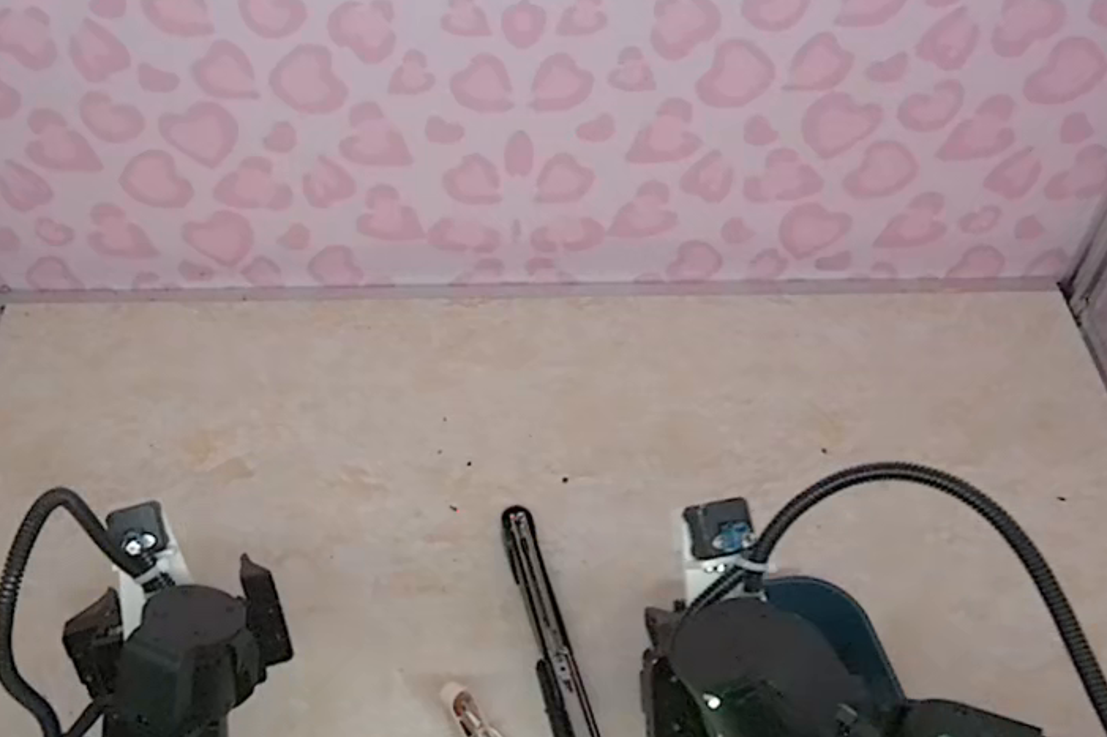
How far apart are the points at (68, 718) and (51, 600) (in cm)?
38.2
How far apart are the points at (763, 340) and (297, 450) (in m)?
0.485
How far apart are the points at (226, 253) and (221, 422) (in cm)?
20.3
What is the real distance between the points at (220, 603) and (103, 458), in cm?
48.3
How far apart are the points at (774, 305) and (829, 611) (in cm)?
40.4
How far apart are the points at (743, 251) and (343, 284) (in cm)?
42.4
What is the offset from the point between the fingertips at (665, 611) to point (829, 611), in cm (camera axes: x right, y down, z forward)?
15.4, 2.7, 14.6
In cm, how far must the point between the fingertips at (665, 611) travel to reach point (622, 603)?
22.9
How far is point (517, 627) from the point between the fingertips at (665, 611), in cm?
23.2
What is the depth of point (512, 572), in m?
1.012
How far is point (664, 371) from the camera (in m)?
1.173
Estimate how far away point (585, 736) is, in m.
0.896
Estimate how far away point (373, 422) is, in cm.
113.2
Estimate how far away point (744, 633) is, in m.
0.573
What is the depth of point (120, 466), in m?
1.105
